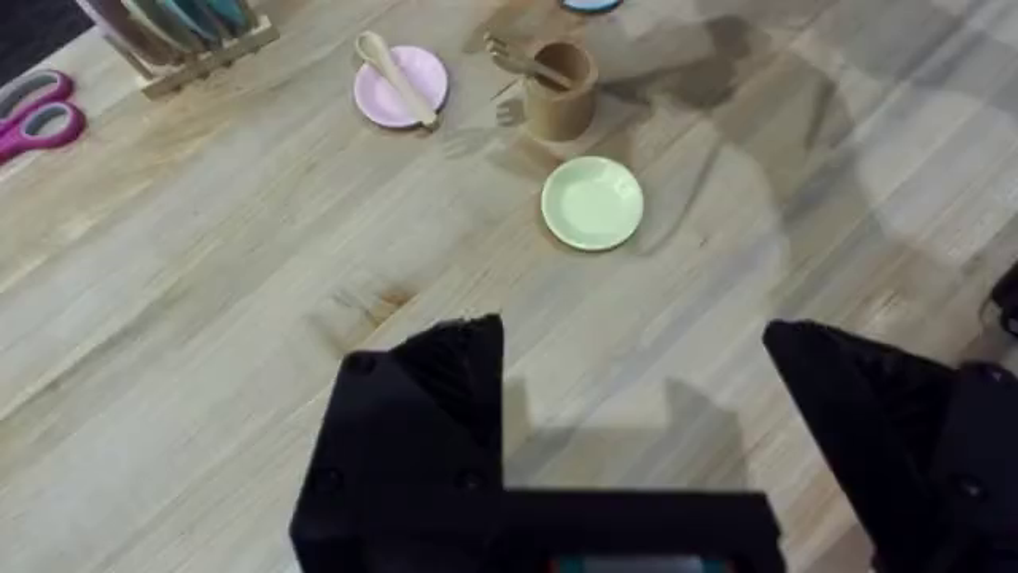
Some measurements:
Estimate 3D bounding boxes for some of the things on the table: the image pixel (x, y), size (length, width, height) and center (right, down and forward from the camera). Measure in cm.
- brown wooden cup: [554, 113], [6.2, 5.3, 5.5], [4.3, -15.3, 46.4] cm

